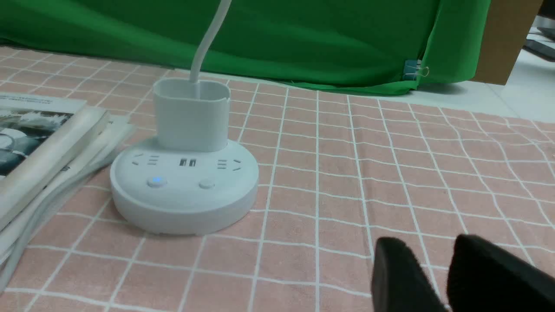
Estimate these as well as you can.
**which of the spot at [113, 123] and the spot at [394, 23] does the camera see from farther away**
spot at [394, 23]

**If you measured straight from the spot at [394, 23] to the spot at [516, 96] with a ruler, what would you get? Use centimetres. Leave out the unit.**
27

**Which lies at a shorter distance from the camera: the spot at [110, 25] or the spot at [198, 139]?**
spot at [198, 139]

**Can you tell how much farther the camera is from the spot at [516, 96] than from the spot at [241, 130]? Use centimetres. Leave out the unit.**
20

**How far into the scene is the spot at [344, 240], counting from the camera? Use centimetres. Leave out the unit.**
34

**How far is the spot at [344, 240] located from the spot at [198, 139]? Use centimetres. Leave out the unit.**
17

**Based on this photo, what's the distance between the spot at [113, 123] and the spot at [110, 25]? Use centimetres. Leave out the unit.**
24

